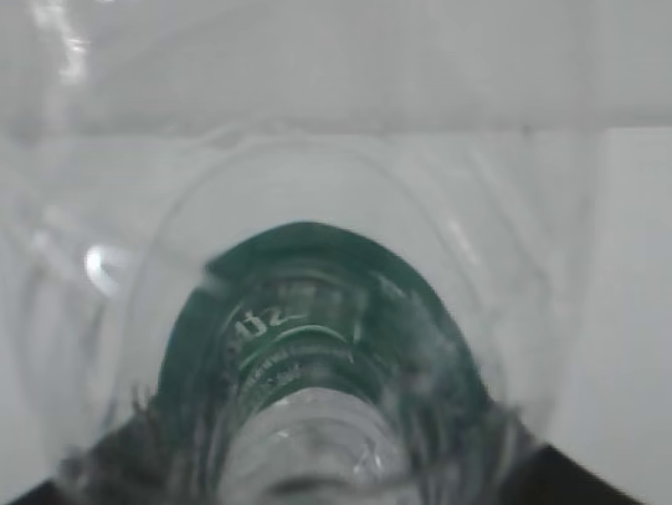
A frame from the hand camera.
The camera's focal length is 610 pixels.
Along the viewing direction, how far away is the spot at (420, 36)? 333 millimeters.
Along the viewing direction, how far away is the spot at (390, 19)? 331 millimeters.
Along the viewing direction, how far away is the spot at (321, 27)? 331 millimeters.
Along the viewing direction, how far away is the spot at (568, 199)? 300 millimeters.
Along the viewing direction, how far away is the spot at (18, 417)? 221 millimeters.
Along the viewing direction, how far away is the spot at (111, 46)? 339 millimeters.
